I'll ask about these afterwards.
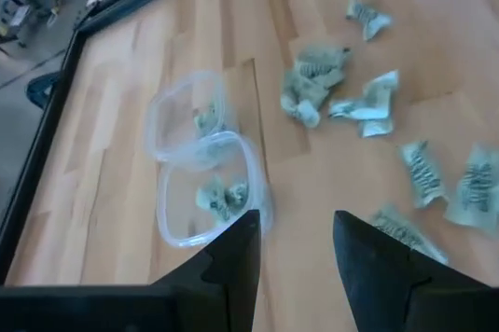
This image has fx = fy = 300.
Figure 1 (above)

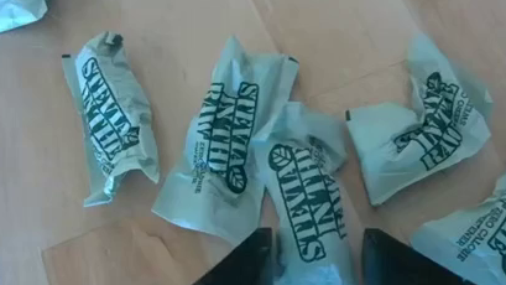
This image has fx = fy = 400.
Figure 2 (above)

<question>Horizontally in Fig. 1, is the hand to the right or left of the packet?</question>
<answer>left</answer>
